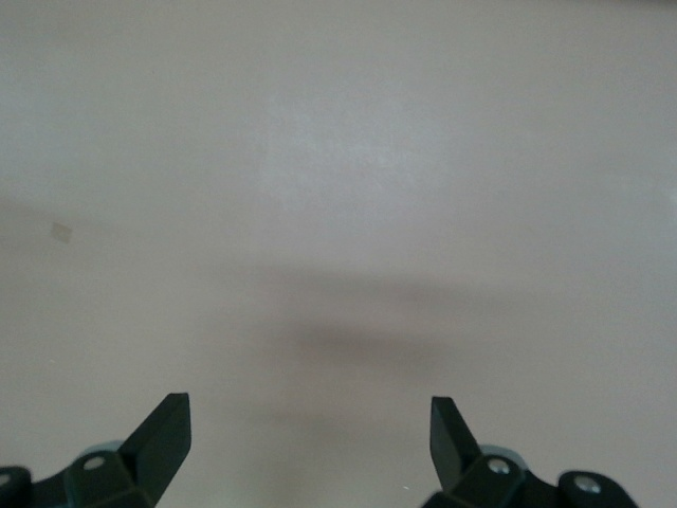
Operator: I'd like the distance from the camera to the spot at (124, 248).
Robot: 583 millimetres
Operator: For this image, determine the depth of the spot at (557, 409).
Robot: 584 millimetres
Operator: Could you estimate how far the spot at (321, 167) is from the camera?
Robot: 559 millimetres
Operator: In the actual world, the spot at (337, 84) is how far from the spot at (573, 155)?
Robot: 330 millimetres
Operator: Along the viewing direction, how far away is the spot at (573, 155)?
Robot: 544 millimetres
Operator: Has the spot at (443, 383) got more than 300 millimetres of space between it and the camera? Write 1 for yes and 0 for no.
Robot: 1
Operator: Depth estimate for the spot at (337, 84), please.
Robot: 545 millimetres
